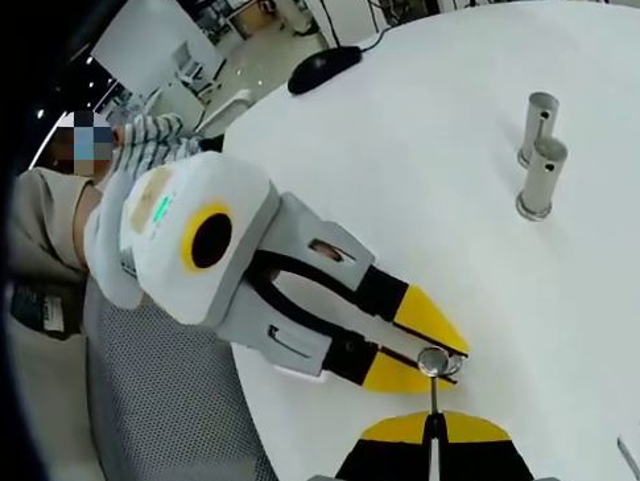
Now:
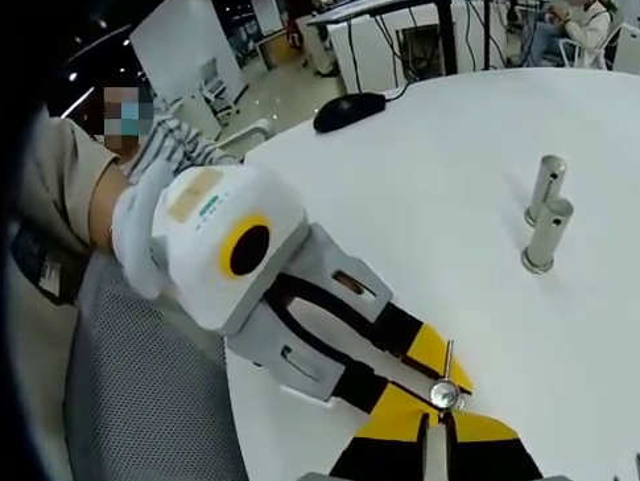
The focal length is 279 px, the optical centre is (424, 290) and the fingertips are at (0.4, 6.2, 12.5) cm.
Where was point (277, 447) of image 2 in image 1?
[290, 424]
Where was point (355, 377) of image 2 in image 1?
[342, 349]
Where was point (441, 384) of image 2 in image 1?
[429, 353]
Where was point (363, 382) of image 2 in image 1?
[351, 355]
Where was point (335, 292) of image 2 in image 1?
[314, 263]
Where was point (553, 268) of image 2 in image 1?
[551, 215]
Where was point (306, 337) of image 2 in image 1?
[293, 312]
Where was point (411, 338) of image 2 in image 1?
[396, 303]
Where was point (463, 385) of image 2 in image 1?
[457, 347]
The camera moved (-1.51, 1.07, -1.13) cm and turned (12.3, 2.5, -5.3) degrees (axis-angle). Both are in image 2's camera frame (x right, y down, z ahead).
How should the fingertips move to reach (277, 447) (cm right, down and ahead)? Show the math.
Same point in image 1: (290, 424)
Lens distortion: too large to triangulate
Depth ≈ 16.5 cm
Right of the camera ≈ -11.1 cm
Down from the camera ≈ 11.9 cm
Offset = (right, down, depth) − fingertips = (-11.1, 11.9, 16.5) − (0.4, 6.2, 12.5) = (-11.5, 5.7, 4.0) cm
Is that point where the fingertips would close? no
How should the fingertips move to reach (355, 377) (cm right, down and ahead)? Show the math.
Same point in image 1: (342, 349)
Lens distortion: small
Corrected for the turn = (342, 349) rotated by (-12.3, -2.5, 5.3) degrees = (314, 408)
Disparity in x = 314 − 355 = -41 px
Pixels from centre = 314 − 424 = -110 px
Depth = (focal length × move right − pixels from centre × move ahead) / disparity = (279 × (-1.51) − (-110) × (-1.13)) / (-41) = (-421.29 − 124.3) / (-41) = -545.59 / (-41) = 13.3 cm
Right of the camera ≈ -3.5 cm
Down from the camera ≈ 4.4 cm
Offset = (right, down, depth) − fingertips = (-3.5, 4.4, 13.3) − (0.4, 6.2, 12.5) = (-3.9, -1.8, 0.8) cm
Is that point where the fingertips would close? maybe
